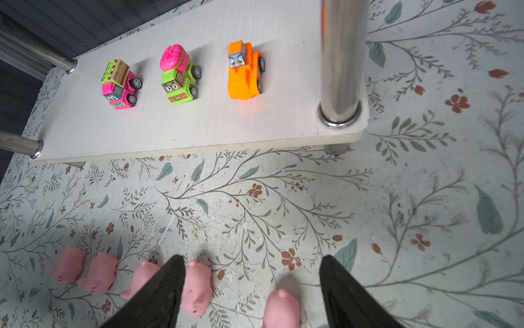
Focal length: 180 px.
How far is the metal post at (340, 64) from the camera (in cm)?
8.6
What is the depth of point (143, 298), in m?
0.066
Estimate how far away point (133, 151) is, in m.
0.216
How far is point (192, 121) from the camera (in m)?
0.194
